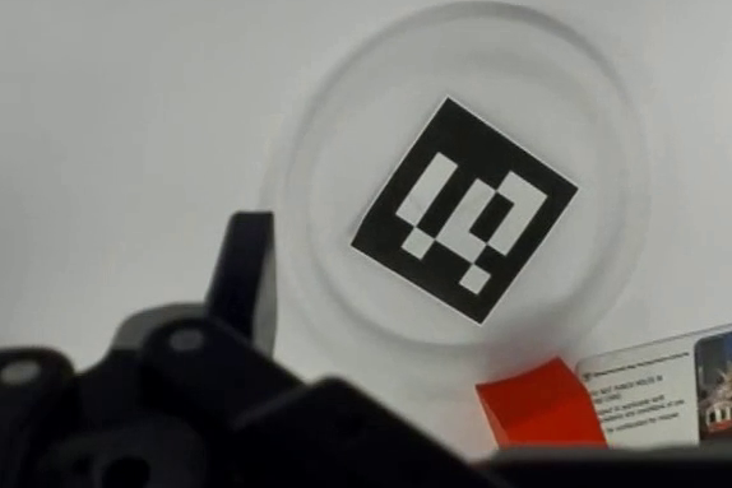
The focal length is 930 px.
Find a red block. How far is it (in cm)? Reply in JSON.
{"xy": [540, 409], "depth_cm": 29.1}
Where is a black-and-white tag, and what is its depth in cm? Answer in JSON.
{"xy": [464, 212], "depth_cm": 30.0}
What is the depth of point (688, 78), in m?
0.305
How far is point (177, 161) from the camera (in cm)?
28.1
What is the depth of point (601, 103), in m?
0.301
